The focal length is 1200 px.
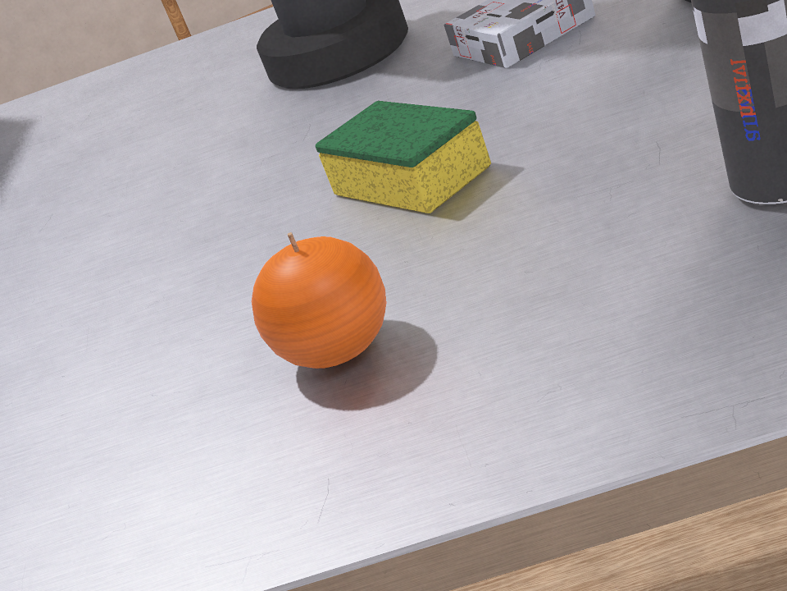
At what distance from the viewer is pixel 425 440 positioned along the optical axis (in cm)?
53.5

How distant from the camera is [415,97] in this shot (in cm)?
87.4

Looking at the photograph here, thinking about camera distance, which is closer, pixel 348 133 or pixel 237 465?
pixel 237 465

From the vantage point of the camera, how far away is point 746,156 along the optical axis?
0.586 metres

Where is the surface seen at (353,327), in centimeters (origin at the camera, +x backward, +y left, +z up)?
(-57.9, 1.9, -1.6)

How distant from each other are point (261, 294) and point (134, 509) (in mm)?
118

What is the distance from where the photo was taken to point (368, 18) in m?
0.948

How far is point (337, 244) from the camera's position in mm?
592

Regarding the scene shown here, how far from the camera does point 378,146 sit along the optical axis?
2.375 ft

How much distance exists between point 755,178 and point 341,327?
21.7 cm

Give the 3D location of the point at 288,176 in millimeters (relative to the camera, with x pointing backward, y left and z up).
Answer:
(-829, 73, 82)

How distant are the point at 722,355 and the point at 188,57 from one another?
0.754 meters

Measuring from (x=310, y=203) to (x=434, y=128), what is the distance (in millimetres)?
108

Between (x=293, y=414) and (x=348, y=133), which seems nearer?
(x=293, y=414)

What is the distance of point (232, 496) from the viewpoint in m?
0.547

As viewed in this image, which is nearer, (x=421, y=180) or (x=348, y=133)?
(x=421, y=180)

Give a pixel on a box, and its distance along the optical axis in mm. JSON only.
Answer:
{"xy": [513, 28], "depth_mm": 854}

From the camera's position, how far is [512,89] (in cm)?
82.7
